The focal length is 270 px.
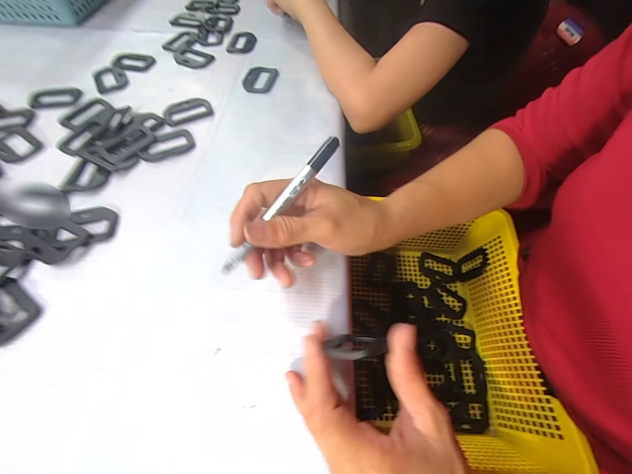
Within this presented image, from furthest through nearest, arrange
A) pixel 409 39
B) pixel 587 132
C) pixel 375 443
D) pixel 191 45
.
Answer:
pixel 191 45 → pixel 409 39 → pixel 587 132 → pixel 375 443

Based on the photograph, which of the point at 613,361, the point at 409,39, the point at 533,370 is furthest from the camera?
the point at 409,39

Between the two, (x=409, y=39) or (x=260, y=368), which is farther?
(x=409, y=39)

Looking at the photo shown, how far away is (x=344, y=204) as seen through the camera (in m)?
0.20

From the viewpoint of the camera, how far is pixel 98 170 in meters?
0.30

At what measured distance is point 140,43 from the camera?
446 millimetres

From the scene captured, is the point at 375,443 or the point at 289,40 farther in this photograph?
the point at 289,40

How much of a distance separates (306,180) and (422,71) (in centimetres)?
26.1

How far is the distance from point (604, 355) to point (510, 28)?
45.9 centimetres

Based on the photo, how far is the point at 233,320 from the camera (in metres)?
0.23

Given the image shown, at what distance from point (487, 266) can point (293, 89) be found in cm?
37.3

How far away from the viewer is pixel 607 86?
198mm

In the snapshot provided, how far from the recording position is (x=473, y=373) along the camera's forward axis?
0.37 m

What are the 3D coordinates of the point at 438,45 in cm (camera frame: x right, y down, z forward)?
(14.7, -23.1, 32.6)

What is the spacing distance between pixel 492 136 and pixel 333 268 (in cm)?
21.0

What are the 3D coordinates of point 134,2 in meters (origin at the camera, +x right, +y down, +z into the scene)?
(-0.346, -0.447, 0.514)

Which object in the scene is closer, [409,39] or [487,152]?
[487,152]

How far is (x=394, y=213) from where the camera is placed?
0.22 metres

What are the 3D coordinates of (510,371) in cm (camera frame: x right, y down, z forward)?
(23.3, 16.0, 32.4)

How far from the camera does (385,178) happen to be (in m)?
0.63

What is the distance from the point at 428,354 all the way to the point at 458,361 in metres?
0.04

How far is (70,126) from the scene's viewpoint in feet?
1.12

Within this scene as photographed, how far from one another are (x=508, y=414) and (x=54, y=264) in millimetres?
507
